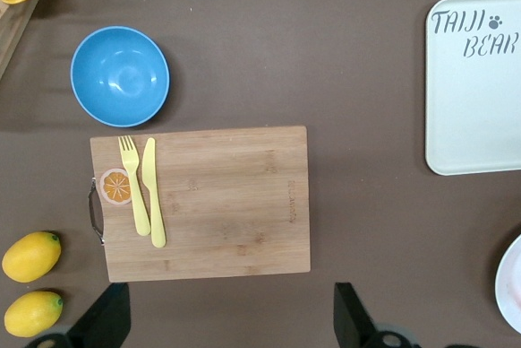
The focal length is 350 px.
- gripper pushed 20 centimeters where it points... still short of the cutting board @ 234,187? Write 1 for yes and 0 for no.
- 1
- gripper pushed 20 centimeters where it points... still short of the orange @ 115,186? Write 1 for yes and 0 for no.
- 1
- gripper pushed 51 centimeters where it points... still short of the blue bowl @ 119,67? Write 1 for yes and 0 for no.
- 0
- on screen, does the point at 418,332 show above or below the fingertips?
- below
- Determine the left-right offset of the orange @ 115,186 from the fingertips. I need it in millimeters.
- 205 millimeters left
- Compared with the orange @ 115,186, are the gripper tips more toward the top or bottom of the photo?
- bottom
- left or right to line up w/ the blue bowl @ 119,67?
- left
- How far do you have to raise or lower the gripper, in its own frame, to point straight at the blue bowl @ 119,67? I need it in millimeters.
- 165 millimeters up
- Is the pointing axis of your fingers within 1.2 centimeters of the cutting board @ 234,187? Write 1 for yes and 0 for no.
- 0
